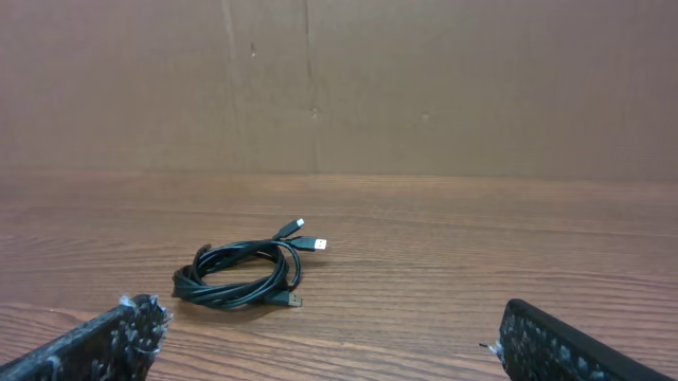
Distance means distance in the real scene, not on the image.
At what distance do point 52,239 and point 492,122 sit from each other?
69.2cm

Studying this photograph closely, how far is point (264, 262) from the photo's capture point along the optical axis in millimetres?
413

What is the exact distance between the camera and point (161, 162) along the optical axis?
70.1cm

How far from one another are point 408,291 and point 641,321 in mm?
203

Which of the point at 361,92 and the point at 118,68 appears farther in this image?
the point at 118,68

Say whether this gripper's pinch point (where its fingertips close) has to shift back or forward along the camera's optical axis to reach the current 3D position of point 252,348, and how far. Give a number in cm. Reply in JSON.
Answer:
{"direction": "forward", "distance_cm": 20.9}

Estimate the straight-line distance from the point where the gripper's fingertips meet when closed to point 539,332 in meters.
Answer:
0.050

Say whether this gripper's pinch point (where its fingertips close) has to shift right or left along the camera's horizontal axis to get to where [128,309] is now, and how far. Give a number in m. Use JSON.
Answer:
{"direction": "left", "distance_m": 0.051}

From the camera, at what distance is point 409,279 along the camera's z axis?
36.9cm

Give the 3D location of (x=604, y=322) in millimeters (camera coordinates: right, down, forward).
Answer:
(239, 119, 303)

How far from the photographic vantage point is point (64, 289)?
1.285 feet

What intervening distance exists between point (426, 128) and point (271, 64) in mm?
282

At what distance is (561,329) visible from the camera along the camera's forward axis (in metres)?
0.074

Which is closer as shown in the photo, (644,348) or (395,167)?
(644,348)

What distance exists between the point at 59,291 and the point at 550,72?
711 mm

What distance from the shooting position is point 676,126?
50.9cm

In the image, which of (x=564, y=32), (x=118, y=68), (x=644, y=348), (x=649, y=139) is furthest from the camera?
(x=118, y=68)

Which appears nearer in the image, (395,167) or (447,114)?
(447,114)

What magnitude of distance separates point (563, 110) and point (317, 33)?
403 millimetres

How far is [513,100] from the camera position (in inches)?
21.06

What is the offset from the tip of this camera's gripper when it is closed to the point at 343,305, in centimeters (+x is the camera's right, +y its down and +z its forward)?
(0.8, 8.2, 24.9)

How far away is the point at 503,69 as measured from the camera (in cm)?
52.0

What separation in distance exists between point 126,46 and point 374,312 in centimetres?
62.4

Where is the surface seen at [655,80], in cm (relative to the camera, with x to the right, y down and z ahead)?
(46.0, -15.6, 49.1)

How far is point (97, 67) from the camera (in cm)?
63.6

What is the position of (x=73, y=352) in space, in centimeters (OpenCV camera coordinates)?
(-5.1, 3.2, 6.6)

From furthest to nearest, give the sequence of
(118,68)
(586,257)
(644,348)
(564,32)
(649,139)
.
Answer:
1. (118,68)
2. (649,139)
3. (564,32)
4. (586,257)
5. (644,348)
